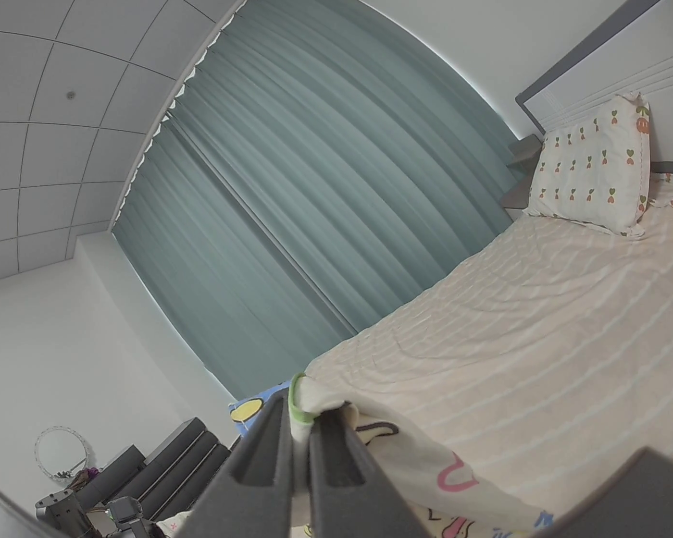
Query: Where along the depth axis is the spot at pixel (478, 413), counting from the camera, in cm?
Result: ~49.3cm.
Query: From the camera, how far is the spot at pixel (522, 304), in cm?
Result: ~67.5cm.
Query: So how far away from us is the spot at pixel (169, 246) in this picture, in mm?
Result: ~2078mm.
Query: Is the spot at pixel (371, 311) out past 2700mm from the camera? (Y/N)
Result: N.
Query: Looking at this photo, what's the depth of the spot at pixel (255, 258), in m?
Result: ~1.902m.
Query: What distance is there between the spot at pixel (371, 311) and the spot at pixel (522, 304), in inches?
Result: ~46.6in.
